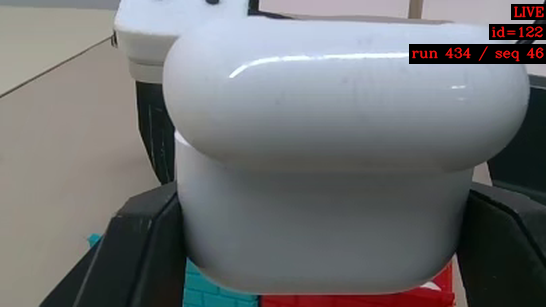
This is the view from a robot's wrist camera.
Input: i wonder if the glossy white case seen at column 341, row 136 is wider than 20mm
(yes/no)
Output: yes
